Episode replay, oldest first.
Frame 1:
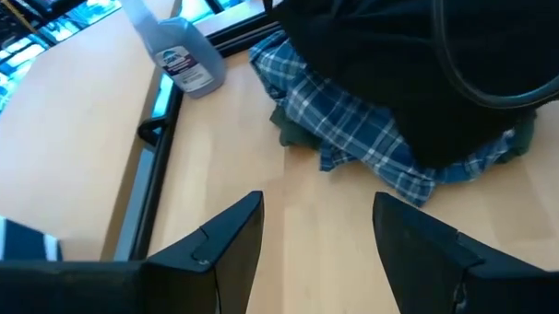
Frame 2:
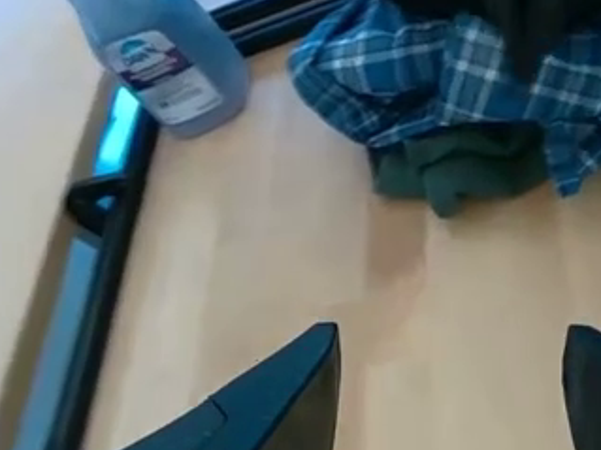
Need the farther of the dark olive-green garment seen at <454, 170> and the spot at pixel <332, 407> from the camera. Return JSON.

{"result": "dark olive-green garment seen at <454, 170>"}

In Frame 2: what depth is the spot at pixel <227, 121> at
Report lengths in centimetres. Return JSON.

{"result_cm": 61.4}

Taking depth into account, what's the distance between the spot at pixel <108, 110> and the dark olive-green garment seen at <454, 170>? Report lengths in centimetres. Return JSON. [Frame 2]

{"result_cm": 44.3}

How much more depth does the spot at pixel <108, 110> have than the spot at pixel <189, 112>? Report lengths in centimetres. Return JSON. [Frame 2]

{"result_cm": 11.3}

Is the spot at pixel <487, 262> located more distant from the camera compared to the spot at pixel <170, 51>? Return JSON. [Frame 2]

{"result": false}

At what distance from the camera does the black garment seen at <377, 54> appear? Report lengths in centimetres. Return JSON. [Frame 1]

{"result_cm": 26.6}

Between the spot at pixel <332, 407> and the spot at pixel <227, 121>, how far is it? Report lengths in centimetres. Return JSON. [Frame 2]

{"result_cm": 54.0}

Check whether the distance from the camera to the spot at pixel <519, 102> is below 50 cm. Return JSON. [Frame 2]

{"result": true}

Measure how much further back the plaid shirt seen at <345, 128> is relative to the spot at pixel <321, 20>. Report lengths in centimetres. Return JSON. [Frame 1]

{"result_cm": 5.9}

